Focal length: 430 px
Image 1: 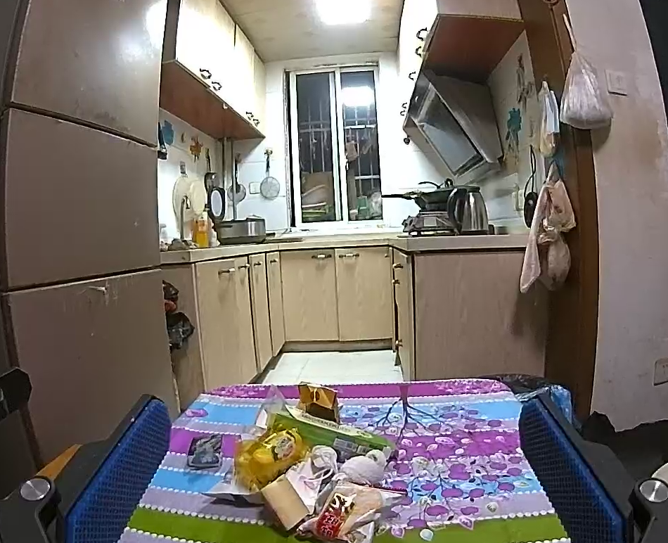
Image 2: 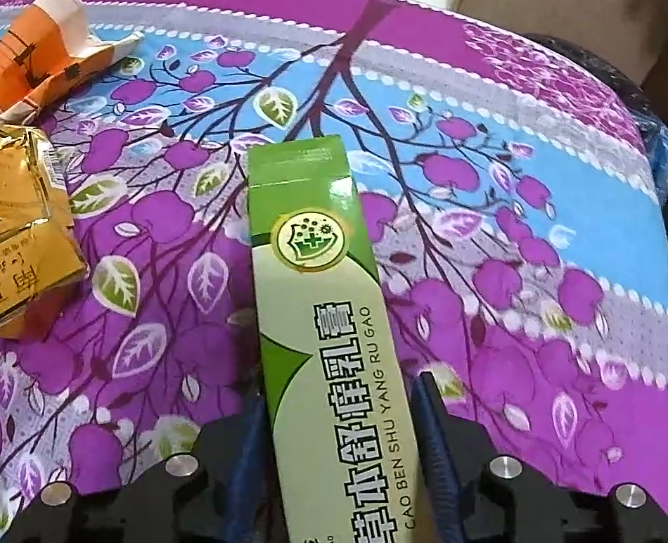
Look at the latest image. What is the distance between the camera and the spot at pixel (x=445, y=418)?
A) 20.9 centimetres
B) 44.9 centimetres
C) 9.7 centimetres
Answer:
C)
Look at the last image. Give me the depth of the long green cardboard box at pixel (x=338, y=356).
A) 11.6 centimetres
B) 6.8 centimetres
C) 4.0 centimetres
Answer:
A)
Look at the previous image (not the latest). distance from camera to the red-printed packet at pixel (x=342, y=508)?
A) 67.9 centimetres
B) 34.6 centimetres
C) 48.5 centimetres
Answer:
B)
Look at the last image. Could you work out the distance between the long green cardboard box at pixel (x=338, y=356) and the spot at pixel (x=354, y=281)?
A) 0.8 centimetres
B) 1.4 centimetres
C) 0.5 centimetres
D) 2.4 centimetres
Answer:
D)
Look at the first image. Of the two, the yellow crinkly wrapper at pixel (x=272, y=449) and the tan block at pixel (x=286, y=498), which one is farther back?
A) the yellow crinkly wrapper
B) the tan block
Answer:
A)
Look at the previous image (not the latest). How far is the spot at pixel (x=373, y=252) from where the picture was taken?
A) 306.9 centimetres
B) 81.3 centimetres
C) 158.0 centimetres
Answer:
A)
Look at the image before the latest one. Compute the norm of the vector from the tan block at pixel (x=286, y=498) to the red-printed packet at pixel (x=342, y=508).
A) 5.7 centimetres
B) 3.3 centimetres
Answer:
A)
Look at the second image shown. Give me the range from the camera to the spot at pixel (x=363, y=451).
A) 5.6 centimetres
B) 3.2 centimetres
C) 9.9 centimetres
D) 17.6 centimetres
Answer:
C)
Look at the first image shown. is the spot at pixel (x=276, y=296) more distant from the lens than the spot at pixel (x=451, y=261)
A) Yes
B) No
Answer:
A)
